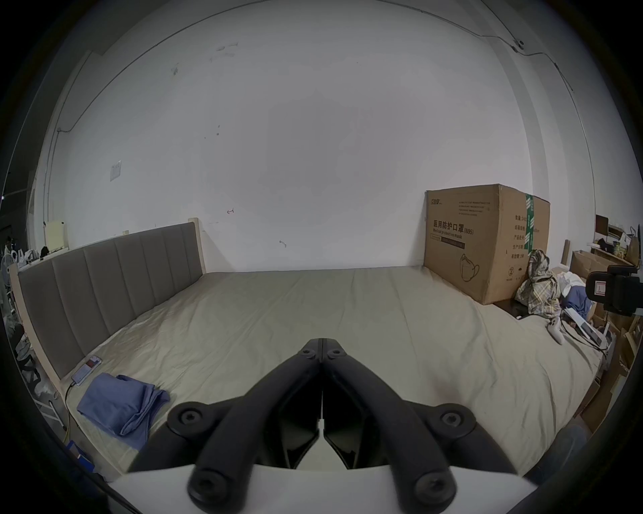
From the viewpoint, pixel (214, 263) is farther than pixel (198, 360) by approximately 778 millimeters.
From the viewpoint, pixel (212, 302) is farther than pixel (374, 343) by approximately 254 millimeters.
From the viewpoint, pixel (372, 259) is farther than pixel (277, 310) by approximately 489 millimeters.
